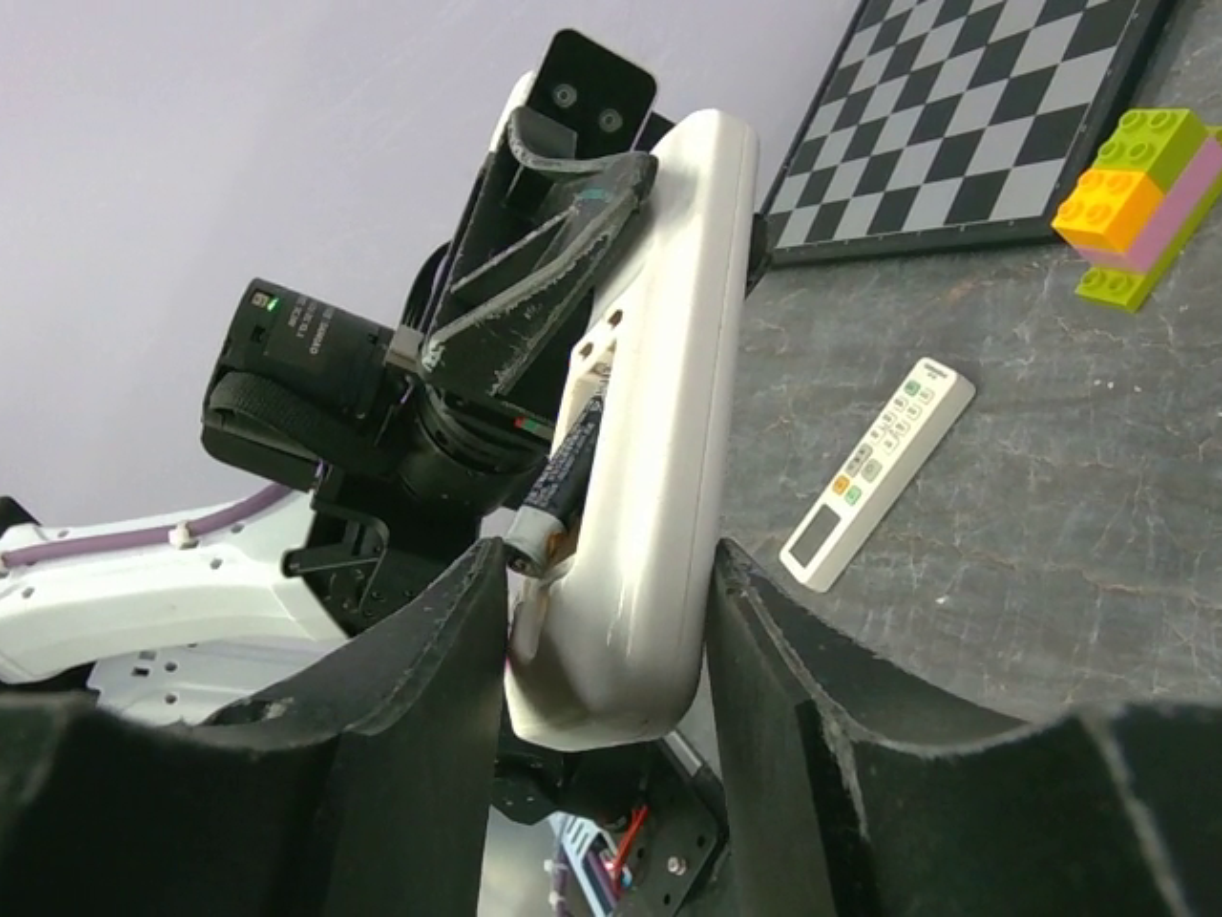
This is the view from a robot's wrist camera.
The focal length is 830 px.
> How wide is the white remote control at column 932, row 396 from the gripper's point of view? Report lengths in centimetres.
That'd be about 3.6 centimetres.
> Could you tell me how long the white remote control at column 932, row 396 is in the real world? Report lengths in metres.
Roughly 0.148 metres at its longest.
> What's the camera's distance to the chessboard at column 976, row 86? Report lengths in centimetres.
Maybe 53.9 centimetres.
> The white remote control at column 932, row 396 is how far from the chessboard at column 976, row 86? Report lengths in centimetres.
They're about 23.2 centimetres apart.
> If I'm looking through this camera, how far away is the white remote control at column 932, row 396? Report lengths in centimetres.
Somewhere near 46.1 centimetres.
